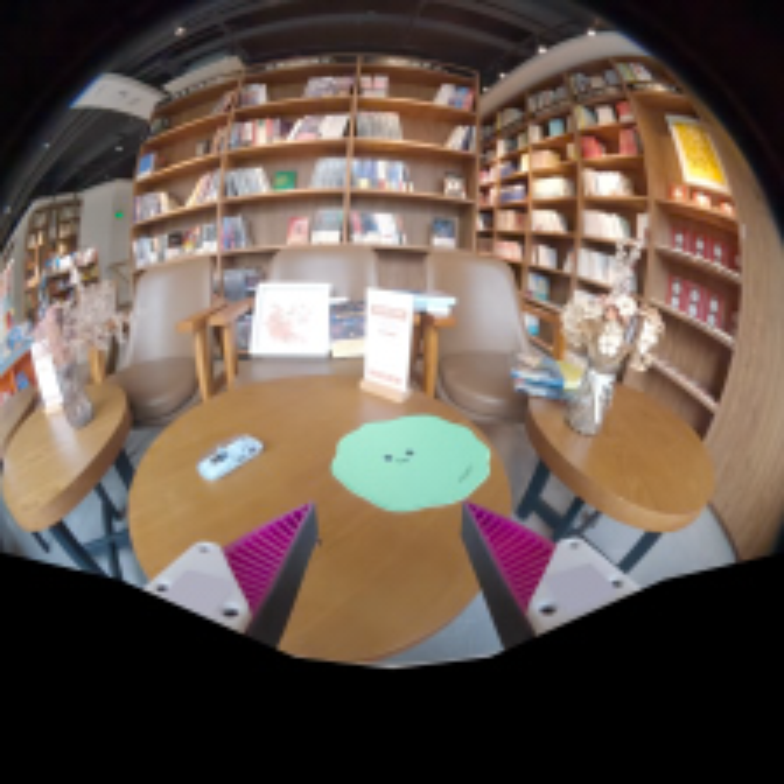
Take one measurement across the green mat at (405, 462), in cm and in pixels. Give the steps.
Real size ≈ 24.2 cm
Endpoints: (334, 462), (488, 462)
Apparent size = 488 - 334 = 154 px
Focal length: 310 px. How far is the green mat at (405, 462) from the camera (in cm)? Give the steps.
Distance from the camera = focal length · real size / apparent size = 310 · 24.2 / 154 = 48.7 cm
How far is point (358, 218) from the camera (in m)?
1.777
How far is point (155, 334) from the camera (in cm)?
100.9
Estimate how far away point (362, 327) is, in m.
1.118
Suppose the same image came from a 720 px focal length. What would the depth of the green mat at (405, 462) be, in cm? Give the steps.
Distance from the camera = focal length · real size / apparent size = 720 · 24.2 / 154 = 113.1 cm
